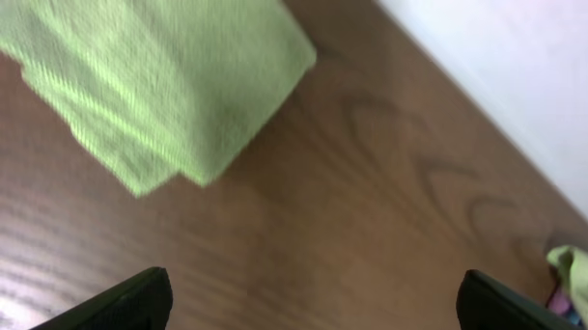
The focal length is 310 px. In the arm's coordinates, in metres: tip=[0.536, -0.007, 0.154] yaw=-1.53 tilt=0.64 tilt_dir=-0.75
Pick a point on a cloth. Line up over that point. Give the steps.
Cloth: at (175, 88)
Spot straight below the gripper: (209, 213)
Gap right in the picture ≈ -0.027 m
Gap up in the picture ≈ 0.085 m
Picture right, in the arm's axes = (cos(yaw), sin(yaw)) = (cos(-1.53), sin(-1.53)) = (0.041, -0.999)
Picture up, in the arm's axes = (-sin(yaw), cos(yaw)) = (0.999, 0.041)
Move = gap right × picture right + gap up × picture up = -0.027 × (0.041, -0.999) + 0.085 × (0.999, 0.041) = (0.084, 0.030) m
New position = tip + move = (0.536, -0.007) + (0.084, 0.030) = (0.620, 0.023) m
Length of the move = √(0.084² + 0.030²) = 0.089 m
Already lined up (within 0.02 m)? 0.089 ≥ 0.02, so no
